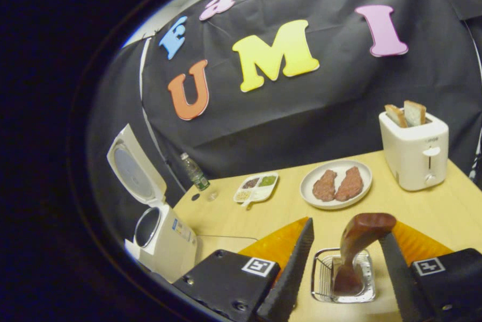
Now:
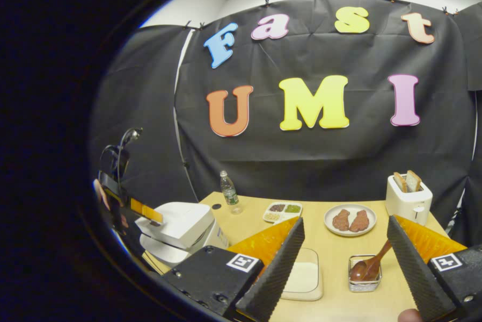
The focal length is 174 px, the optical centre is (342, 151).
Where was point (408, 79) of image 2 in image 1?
[381, 9]
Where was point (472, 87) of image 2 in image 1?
[461, 16]
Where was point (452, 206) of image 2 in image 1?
[471, 151]
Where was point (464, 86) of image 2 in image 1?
[451, 16]
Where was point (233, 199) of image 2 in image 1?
[201, 183]
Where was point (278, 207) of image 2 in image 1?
[252, 183]
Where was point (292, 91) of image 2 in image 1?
[246, 49]
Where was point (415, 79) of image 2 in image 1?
[388, 8]
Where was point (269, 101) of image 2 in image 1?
[225, 68]
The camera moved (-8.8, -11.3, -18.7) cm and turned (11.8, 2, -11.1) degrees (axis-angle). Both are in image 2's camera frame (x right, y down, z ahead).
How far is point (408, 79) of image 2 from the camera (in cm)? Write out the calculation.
Same point in image 1: (381, 9)
Lens distortion: too large to triangulate
Depth by eye ≈ 81.7 cm
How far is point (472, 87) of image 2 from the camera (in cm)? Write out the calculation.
Same point in image 1: (461, 16)
Lens distortion: too large to triangulate
Depth by eye ≈ 77.2 cm
